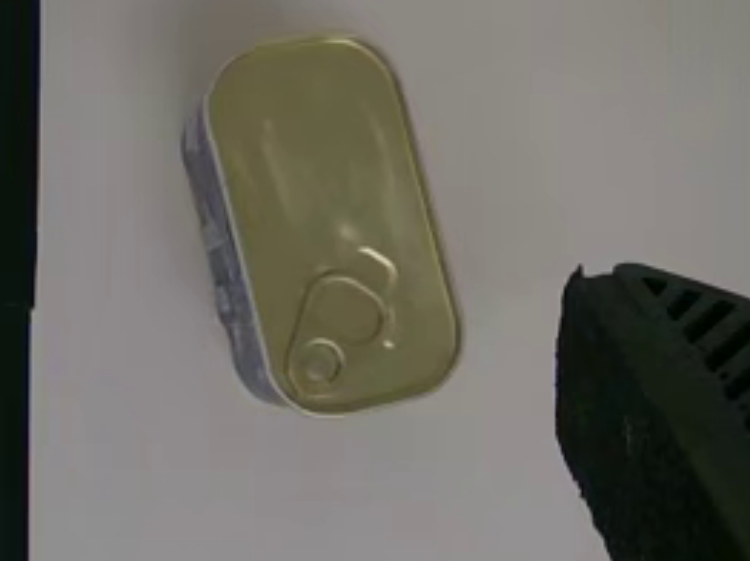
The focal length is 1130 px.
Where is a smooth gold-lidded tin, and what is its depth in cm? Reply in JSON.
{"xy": [322, 238], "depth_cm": 29.7}
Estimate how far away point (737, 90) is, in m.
0.397
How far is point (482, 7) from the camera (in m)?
0.374
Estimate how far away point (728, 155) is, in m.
0.392
